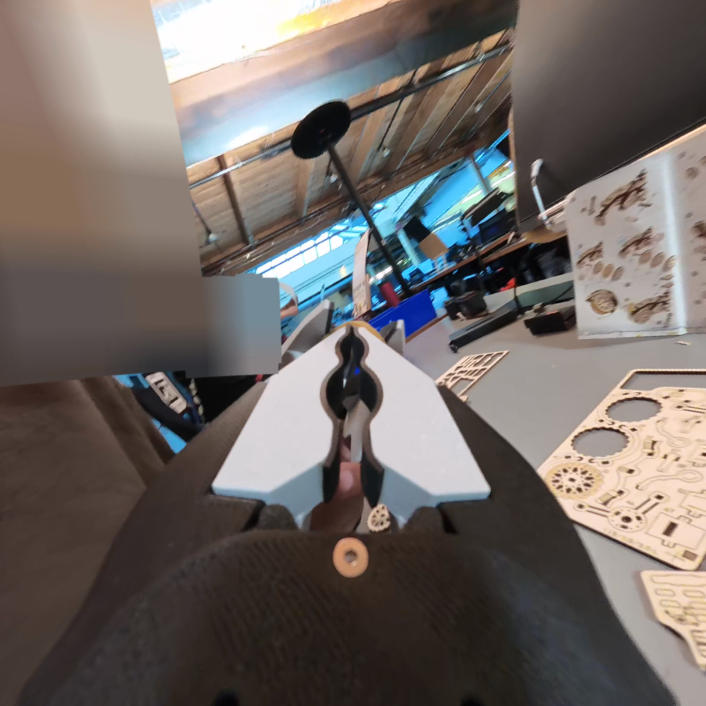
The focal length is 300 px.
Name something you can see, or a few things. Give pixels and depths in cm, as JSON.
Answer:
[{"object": "small wooden gear", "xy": [378, 517], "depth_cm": 27.1}, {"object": "grey table", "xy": [535, 382], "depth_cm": 33.5}, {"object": "instruction booklet", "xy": [630, 248], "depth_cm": 29.1}]

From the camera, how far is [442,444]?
0.245ft

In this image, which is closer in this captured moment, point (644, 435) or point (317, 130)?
point (644, 435)

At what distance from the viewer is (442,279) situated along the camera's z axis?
306.1cm

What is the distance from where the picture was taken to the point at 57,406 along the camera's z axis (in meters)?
0.203

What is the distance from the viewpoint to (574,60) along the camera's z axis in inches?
13.67

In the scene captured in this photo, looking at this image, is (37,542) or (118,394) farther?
(118,394)

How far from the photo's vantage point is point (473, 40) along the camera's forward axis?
2724mm

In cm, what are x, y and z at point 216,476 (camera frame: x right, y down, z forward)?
(-3.1, 2.8, 6.7)

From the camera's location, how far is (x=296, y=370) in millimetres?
101

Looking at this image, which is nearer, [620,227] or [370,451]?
[370,451]

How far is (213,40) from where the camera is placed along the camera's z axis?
1.793 m

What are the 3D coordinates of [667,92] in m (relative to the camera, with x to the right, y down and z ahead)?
(0.284, -0.235, 0.267)

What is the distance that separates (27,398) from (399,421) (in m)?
0.249

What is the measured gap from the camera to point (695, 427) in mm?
186

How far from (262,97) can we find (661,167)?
9.494 ft

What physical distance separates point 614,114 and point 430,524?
457mm

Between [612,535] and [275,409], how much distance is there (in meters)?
0.193
